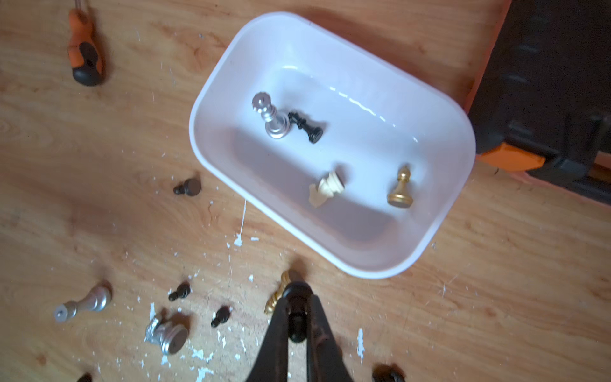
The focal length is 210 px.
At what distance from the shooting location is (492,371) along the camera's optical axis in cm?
21.6

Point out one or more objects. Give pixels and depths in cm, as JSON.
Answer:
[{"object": "gold pawn", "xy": [400, 188], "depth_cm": 22.7}, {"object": "storage box", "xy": [211, 98], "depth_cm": 22.5}, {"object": "silver queen", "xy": [269, 115], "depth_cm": 22.1}, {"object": "toolcase", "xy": [546, 82], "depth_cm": 18.1}, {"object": "black pawn", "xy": [296, 319], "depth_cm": 9.1}]

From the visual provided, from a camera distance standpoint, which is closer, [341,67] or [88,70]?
[341,67]

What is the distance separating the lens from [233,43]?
217 mm

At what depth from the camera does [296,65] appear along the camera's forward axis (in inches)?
10.59

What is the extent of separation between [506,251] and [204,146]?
1.086 ft

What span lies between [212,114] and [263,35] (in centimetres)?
9.6

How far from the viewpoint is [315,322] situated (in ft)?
0.254

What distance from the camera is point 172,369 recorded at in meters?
0.262

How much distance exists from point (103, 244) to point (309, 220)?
283 mm

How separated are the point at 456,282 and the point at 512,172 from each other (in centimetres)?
11.8

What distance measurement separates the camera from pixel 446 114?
0.189 m

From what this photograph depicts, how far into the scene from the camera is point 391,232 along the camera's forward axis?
0.235 metres

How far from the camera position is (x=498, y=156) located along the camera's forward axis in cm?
19.6

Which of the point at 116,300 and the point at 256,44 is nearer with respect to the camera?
the point at 256,44

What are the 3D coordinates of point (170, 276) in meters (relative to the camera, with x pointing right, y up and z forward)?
(-0.163, -0.107, 0.274)

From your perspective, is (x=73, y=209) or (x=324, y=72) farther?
(x=73, y=209)

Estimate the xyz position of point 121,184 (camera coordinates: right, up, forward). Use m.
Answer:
(-0.245, 0.002, 0.297)
